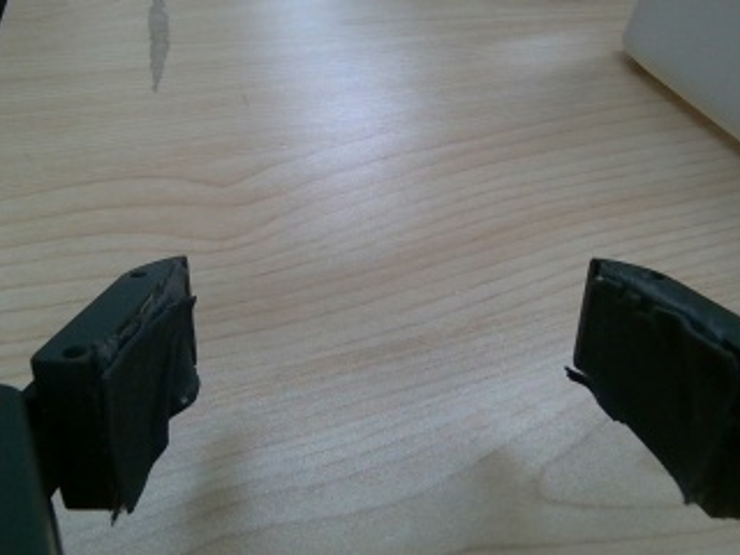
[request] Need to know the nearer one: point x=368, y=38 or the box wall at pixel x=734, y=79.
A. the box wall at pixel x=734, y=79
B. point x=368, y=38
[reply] A
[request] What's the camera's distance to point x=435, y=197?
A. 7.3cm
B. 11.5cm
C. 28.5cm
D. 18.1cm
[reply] D
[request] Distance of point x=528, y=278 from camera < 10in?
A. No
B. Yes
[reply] B
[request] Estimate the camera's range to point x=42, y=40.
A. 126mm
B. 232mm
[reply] B
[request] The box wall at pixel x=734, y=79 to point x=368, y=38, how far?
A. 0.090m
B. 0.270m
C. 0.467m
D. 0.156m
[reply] D
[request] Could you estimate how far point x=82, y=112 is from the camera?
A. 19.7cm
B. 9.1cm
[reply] A
